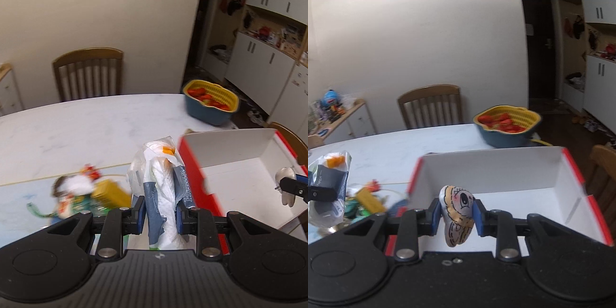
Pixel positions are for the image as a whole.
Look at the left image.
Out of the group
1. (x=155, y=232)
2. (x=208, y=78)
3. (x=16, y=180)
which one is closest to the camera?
(x=155, y=232)

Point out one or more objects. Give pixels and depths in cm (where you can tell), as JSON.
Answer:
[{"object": "yellow box", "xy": [111, 193], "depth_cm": 27.5}, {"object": "red-and-white box", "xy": [239, 152], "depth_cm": 41.0}, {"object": "light blue mat", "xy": [7, 209]}, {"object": "charm", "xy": [286, 175], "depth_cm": 18.4}]

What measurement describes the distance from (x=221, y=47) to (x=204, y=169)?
9.773 feet

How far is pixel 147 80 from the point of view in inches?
51.17

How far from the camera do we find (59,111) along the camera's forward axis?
50.8cm

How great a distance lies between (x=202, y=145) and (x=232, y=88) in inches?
98.74

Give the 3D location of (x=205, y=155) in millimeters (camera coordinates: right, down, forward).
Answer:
(112, 2, 375)

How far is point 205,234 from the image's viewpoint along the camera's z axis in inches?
2.86

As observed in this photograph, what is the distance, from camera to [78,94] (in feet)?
3.656

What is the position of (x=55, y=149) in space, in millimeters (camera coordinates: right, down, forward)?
(-253, -12, 403)

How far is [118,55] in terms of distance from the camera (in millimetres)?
977

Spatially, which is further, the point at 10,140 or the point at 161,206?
the point at 10,140

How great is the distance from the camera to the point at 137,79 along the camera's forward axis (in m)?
1.268

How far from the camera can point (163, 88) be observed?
55.34 inches

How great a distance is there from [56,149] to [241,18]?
2788 millimetres

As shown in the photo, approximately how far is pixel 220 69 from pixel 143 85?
1.830m

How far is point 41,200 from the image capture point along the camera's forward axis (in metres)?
0.309

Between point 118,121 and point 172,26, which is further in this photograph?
point 172,26
